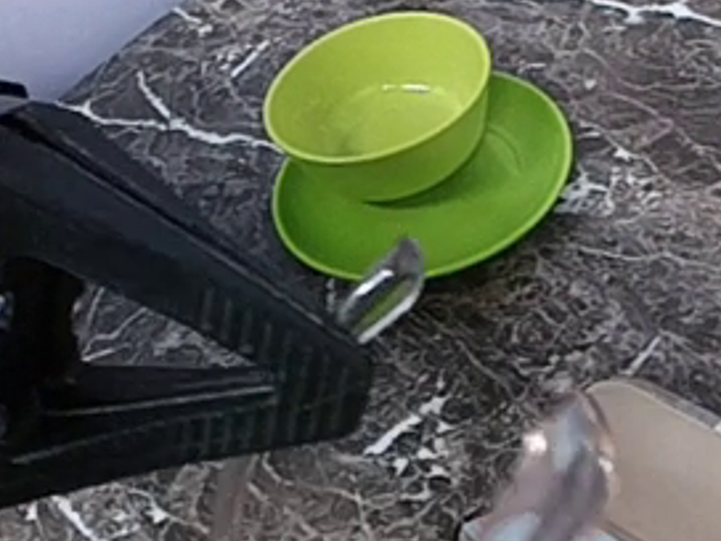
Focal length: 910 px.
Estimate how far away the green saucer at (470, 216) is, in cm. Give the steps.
Physical size ≈ 14.4 cm
Edge pixels: (292, 251), (568, 135)
Apparent size = √((568 - 292)² + (251 - 135)²) = 299 px
Distance = focal length × physical size / apparent size = 910 × 14.4 / 299 = 43.8 cm
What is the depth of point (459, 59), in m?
0.432
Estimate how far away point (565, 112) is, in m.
0.453
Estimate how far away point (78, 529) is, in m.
0.394
